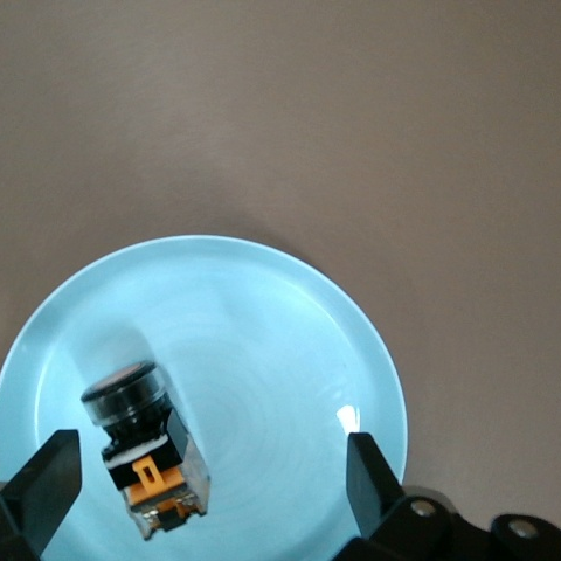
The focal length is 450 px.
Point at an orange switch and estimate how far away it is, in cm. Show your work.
Location: (145, 449)
Opposite edges: (105, 468), (187, 431)
Apparent size = √((187 - 105)² + (468 - 431)²) = 90 px
Physical size ≈ 3.8 cm
Depth = focal length · physical size / apparent size = 450 · 3.8 / 90 = 19.0 cm
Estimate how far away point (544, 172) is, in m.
0.21
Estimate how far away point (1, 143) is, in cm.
20.5
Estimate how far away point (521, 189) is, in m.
0.21
